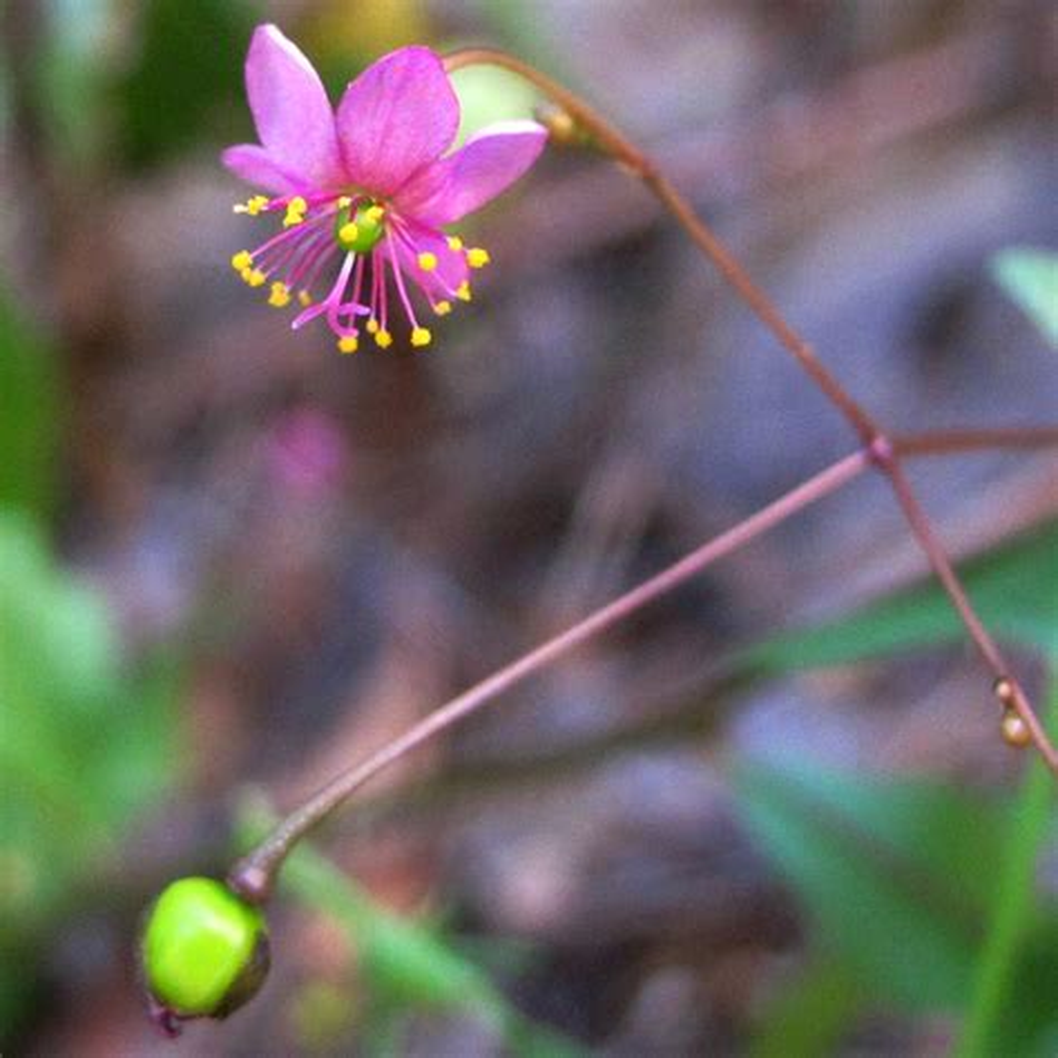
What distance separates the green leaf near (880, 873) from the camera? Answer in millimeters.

From the lens, the green leaf near (880, 873) is about 106 millimeters away.

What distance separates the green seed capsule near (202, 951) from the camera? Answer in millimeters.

From the lens, the green seed capsule near (202, 951) is about 76 millimeters away.

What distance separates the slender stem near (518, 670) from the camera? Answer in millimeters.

From the lens, the slender stem near (518, 670) is about 83 millimeters away.

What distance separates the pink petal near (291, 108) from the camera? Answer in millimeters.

From the lens, the pink petal near (291, 108) is about 81 millimeters away.

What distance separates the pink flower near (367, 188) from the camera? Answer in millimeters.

From the lens, the pink flower near (367, 188) is about 85 millimeters away.

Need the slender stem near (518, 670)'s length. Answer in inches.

Along its longest axis, the slender stem near (518, 670) measures 0.9 inches.

